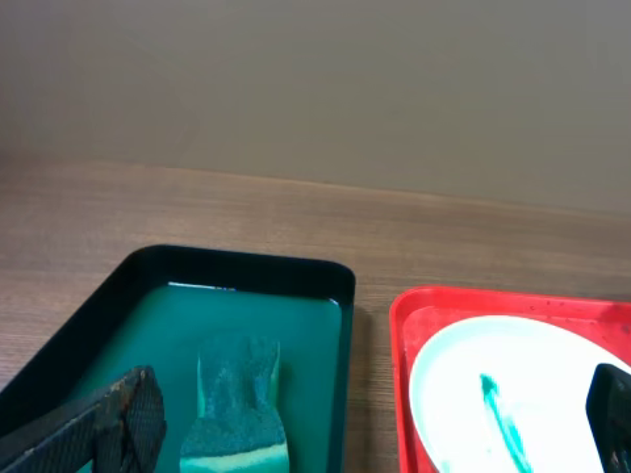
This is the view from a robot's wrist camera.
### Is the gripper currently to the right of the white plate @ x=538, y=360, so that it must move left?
Nope

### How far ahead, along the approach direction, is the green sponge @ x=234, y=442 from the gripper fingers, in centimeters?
8.4

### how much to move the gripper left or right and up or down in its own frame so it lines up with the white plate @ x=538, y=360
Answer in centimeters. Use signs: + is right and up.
12.9, -16.6

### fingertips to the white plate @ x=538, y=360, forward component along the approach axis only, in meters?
0.192

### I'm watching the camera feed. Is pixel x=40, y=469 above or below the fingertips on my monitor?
Below

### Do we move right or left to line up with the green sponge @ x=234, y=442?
left

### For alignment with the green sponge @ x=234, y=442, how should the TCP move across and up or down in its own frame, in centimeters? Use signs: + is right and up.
-7.5, -12.5

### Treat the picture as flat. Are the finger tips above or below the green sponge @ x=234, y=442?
Above

